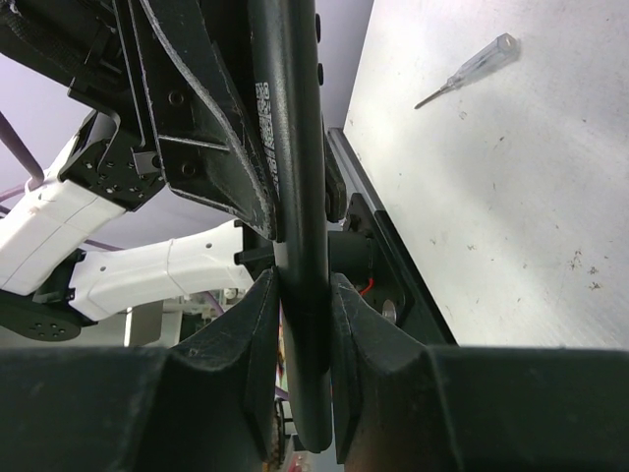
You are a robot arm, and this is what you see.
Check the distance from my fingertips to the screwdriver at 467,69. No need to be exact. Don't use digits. Nine inches
